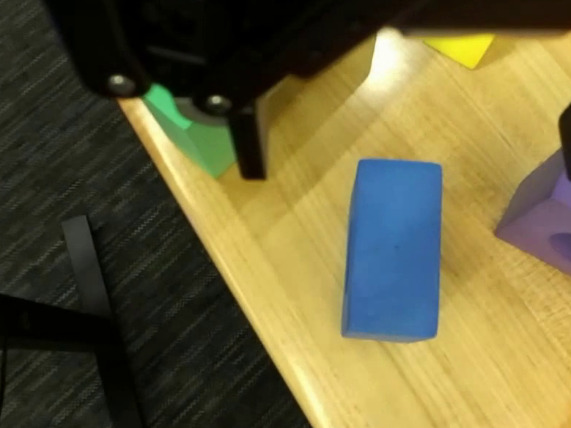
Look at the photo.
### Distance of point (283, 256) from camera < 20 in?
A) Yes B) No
A

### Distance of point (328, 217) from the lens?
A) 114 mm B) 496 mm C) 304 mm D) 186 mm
C

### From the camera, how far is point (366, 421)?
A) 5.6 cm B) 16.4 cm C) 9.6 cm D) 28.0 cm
D

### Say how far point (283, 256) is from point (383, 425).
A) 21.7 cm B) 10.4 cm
B

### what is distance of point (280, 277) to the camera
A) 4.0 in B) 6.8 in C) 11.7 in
C

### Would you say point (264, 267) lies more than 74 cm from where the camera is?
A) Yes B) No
B

